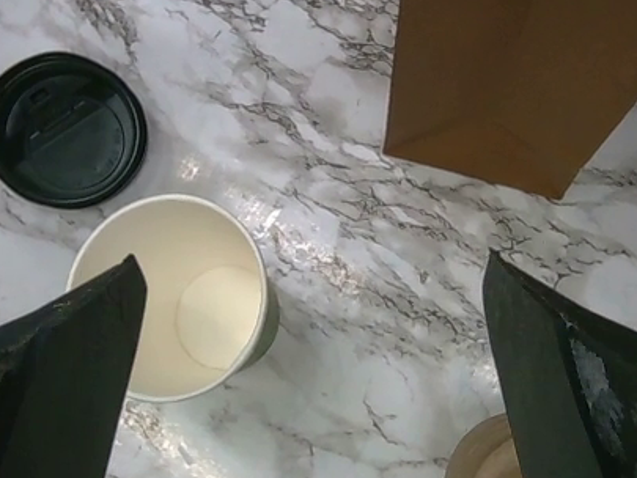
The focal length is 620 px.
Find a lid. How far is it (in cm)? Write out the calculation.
Location: (60, 121)
Edge pixels: (21, 193), (104, 69)
Apparent size = √((104 - 21)² + (193 - 69)²) = 149 px
Actual size ≈ 9.0 cm
Depth = focal length × actual size / apparent size = 620 × 9.0 / 149 = 37.4 cm
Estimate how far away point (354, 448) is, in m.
0.34
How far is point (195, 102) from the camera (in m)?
0.41
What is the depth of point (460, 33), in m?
0.25
